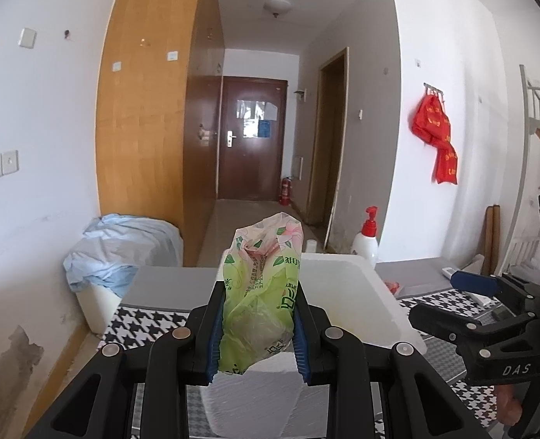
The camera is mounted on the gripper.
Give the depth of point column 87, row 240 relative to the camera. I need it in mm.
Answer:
1023
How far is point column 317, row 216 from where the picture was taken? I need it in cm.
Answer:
297.4
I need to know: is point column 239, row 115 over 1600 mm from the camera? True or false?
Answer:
True
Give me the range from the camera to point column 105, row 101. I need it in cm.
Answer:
104.1
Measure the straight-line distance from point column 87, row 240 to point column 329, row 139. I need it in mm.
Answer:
2594
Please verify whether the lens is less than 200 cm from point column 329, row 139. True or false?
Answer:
False
